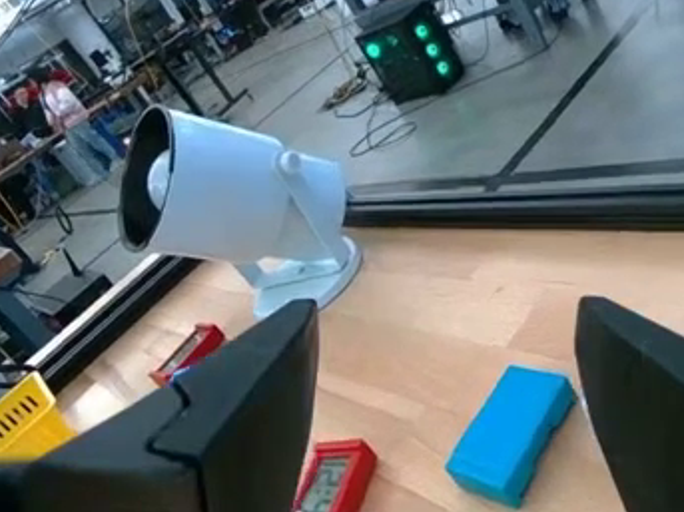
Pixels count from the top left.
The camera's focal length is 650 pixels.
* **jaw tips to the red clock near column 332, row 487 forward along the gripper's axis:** 16.0 centimetres
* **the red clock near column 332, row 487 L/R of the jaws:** left
